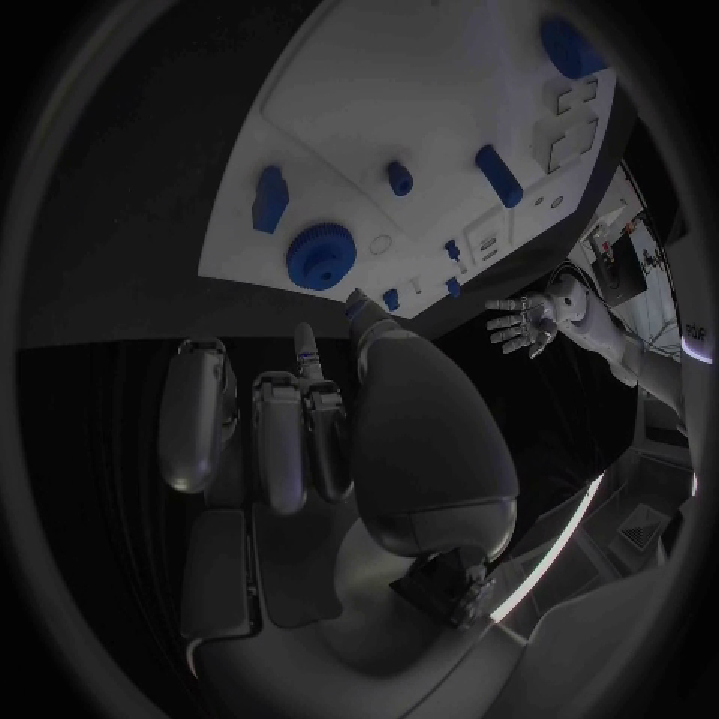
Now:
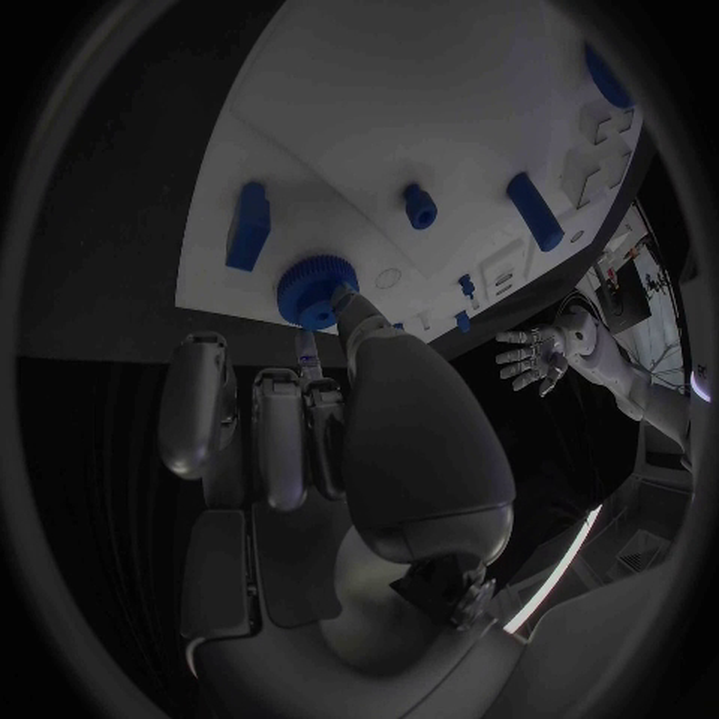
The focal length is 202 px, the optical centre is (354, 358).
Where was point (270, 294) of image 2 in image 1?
[281, 259]
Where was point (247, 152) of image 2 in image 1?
[268, 142]
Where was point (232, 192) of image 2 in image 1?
[255, 173]
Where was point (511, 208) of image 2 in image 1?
[480, 176]
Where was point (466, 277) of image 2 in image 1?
[452, 243]
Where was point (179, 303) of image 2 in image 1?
[201, 272]
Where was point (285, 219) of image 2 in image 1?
[295, 194]
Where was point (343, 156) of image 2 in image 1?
[340, 144]
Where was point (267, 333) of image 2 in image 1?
[275, 300]
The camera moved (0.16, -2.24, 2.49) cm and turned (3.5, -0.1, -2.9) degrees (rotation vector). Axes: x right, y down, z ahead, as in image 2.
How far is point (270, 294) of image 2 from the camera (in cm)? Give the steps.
Match in image 1: (281, 259)
Lens distortion: too large to triangulate
Estimated depth ≈ 13.4 cm
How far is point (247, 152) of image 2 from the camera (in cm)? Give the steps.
Match in image 1: (268, 142)
Lens distortion: too large to triangulate
Estimated depth ≈ 5.6 cm
